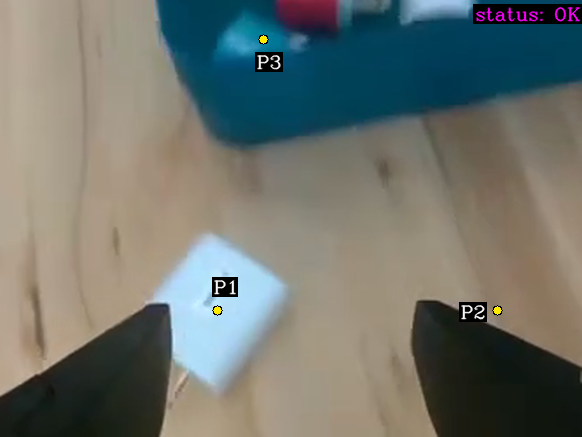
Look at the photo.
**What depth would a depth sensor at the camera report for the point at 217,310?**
Depth: 20.4 cm.

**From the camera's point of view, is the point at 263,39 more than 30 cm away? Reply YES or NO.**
NO

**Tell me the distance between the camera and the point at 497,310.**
Roughly 23.1 cm.

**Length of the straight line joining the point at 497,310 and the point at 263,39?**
Somewhere around 15.4 cm.

